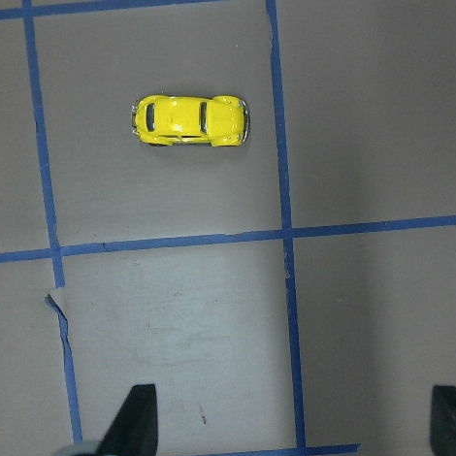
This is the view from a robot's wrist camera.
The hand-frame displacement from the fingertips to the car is 3.9 inches to the left, 5.4 inches up and 11.1 inches forward.
